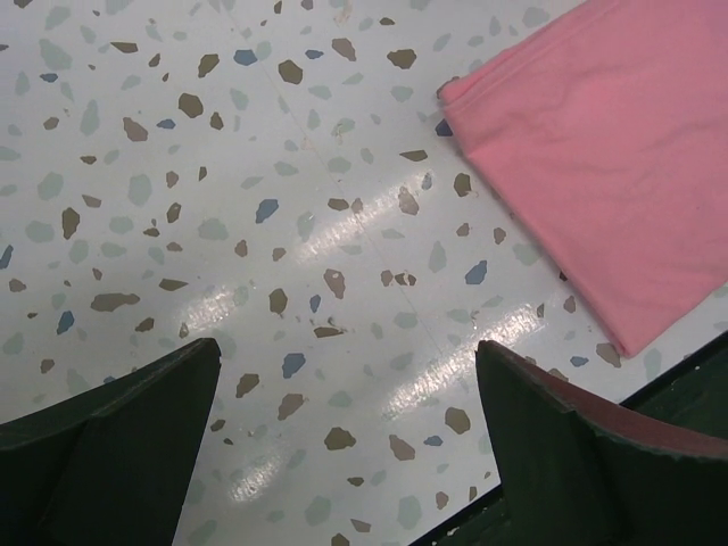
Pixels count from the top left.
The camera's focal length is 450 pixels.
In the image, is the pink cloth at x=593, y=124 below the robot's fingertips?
no
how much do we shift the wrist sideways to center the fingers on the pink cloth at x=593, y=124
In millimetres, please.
right 157 mm
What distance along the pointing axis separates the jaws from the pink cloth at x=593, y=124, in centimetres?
19 cm
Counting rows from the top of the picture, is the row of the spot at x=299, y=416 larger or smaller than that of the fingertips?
larger
